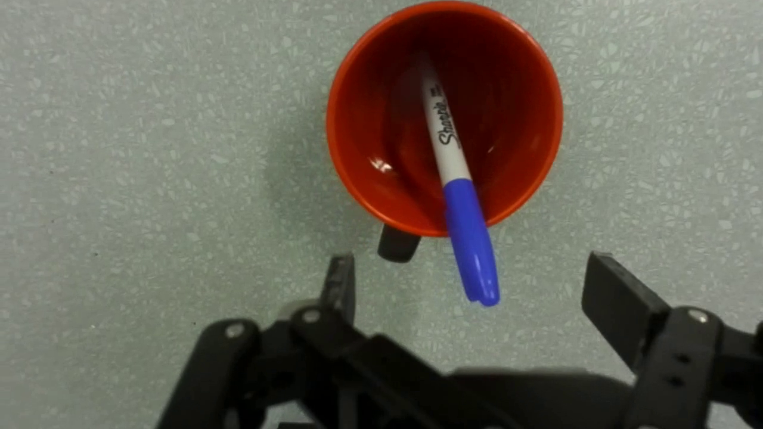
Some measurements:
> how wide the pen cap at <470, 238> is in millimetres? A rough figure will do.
14mm
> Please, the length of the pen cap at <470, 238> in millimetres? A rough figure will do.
51mm
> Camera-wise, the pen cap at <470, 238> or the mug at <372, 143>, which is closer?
The pen cap
